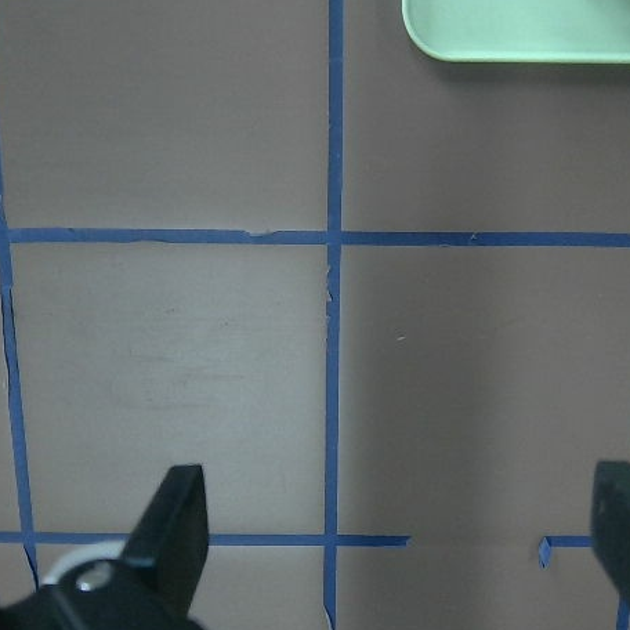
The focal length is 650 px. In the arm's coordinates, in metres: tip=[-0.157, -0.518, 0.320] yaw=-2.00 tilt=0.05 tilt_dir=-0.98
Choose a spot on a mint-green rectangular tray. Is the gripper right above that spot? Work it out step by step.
Mint-green rectangular tray: pixel (475, 29)
Going straight down, the gripper lands at: (366, 307)
Offset right in the picture ≈ 0.076 m
Offset up in the picture ≈ 0.185 m
Picture right, in the arm's axes = (cos(yaw), sin(yaw)) = (cos(-2.00), sin(-2.00)) = (-0.416, -0.909)
Picture up, in the arm's axes = (-sin(yaw), cos(yaw)) = (0.909, -0.416)
Move = offset right × picture right + offset up × picture up = 0.076 × (-0.416, -0.909) + 0.185 × (0.909, -0.416) = (0.137, -0.146) m
New position = tip + move = (-0.157, -0.518) + (0.137, -0.146) = (-0.020, -0.664) m
Length of the move = √(0.137² + (-0.146)²) = 0.200 m
Lined up (within 0.02 m)? 0.200 ≥ 0.02, so no
